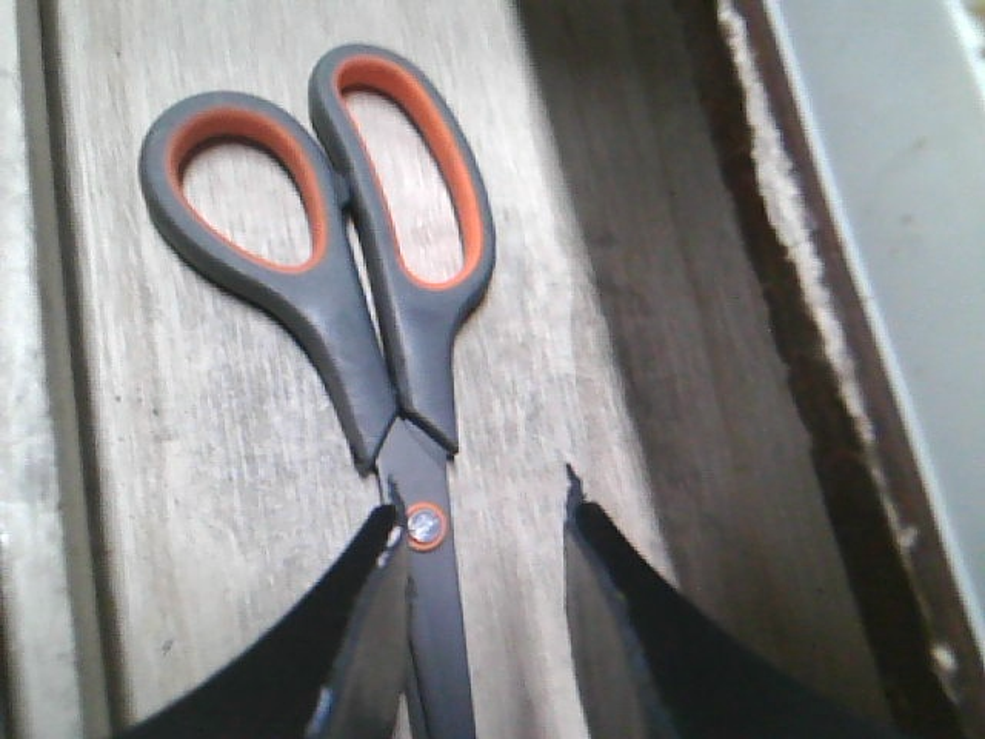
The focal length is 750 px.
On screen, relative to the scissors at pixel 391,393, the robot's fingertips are lower.
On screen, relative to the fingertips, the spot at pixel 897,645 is lower.
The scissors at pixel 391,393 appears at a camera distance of 7 in.
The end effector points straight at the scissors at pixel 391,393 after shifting 1 in left and 0 in up.
